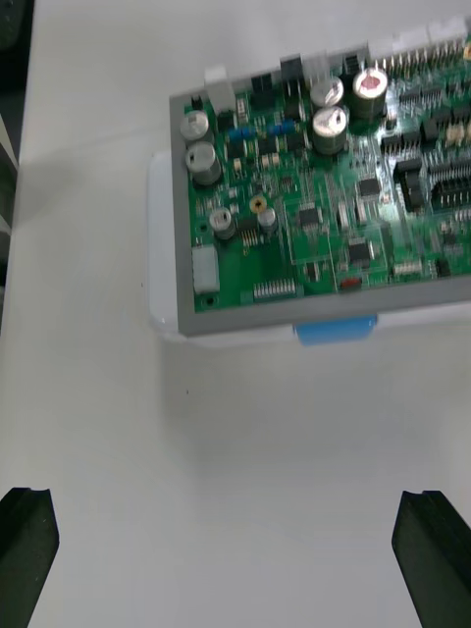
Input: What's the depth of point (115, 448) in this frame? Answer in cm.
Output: 35.1 cm
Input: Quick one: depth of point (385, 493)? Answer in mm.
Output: 296 mm
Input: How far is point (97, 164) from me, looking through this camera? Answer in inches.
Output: 17.5 in
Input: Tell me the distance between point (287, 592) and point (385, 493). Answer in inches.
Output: 4.2 in
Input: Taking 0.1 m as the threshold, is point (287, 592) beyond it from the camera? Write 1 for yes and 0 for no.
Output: 1
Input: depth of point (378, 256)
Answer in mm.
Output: 194 mm
